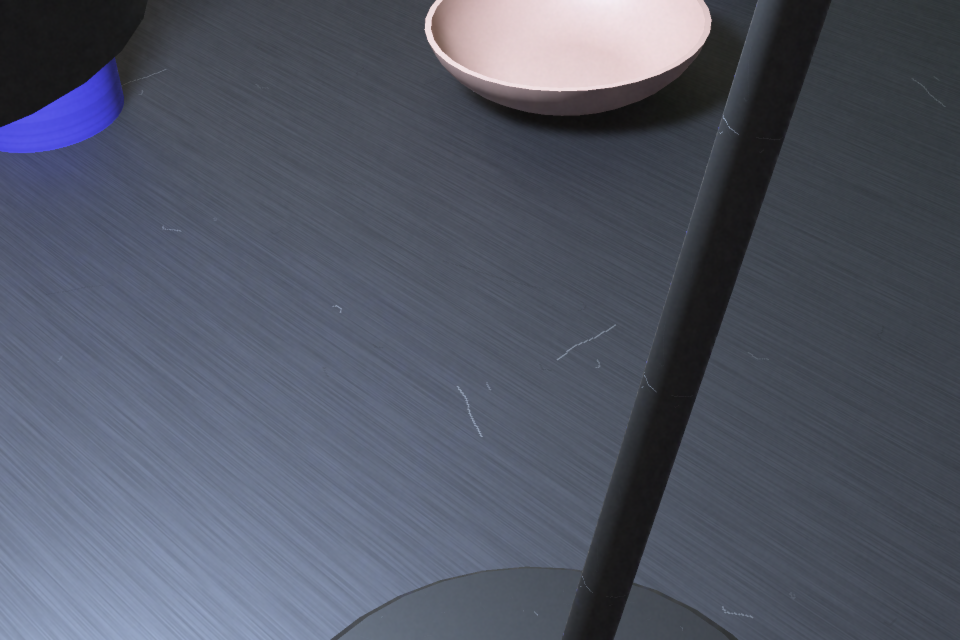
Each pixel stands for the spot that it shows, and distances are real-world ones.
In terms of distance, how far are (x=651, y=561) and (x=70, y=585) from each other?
0.616 feet

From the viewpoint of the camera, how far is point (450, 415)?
1.687 feet

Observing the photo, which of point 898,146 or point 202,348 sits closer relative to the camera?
point 202,348

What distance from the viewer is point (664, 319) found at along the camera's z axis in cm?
28.3

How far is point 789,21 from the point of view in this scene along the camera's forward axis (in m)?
0.24

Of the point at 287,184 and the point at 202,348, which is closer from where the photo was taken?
the point at 202,348

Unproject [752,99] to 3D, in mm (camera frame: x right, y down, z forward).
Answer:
(48, -39, 250)

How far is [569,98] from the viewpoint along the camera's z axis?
0.63m

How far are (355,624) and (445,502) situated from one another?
7.1cm

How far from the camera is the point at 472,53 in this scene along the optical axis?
2.308 feet

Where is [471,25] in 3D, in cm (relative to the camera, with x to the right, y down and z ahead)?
(-0.4, -14.8, 71.4)

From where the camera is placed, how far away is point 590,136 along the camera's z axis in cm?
65.8

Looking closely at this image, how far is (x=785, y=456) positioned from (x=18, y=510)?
264 mm

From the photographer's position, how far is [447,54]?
26.96 inches

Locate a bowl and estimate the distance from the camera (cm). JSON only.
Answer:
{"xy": [567, 49], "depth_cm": 71.5}

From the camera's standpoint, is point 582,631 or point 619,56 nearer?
point 582,631

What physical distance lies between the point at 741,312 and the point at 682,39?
0.19 m

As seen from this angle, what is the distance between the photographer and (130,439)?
0.51m
